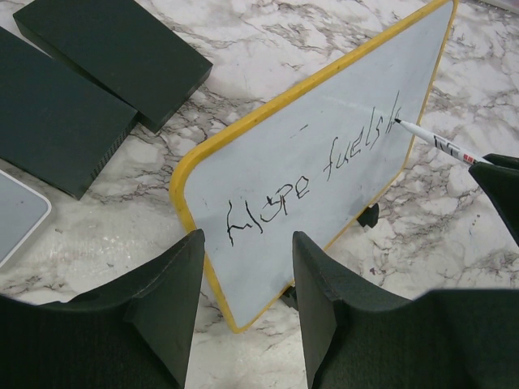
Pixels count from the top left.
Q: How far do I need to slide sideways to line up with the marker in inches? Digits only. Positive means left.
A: -7.1
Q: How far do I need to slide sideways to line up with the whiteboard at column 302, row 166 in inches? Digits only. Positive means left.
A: -1.3
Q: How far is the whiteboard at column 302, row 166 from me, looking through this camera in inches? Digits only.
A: 8.6
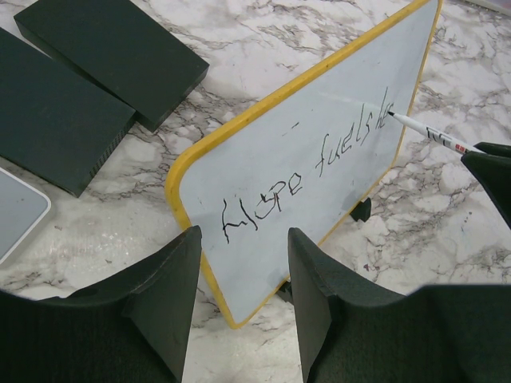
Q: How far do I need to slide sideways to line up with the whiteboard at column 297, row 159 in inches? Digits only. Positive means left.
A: -1.3
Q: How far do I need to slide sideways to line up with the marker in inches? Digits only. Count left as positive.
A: -6.6
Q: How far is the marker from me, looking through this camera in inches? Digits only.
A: 11.3
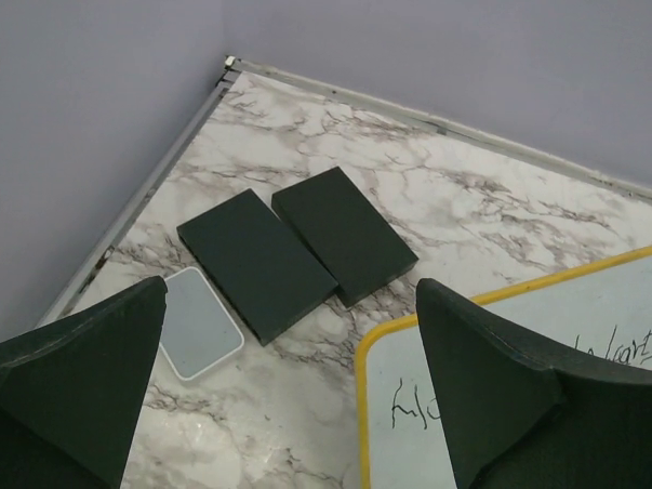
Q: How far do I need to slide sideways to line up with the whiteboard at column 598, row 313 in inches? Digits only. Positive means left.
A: -8.8
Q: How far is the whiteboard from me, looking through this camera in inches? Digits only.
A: 12.4
